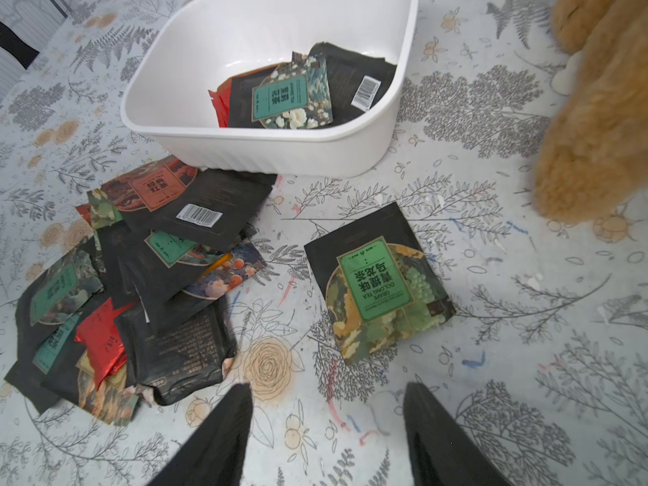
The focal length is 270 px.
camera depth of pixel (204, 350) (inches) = 7.8
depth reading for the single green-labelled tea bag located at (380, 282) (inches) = 7.4
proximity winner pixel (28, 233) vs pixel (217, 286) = pixel (217, 286)
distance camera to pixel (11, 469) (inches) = 8.5
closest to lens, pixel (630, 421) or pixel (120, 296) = pixel (630, 421)
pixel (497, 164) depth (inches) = 8.0
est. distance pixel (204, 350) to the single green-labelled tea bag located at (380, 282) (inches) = 5.3
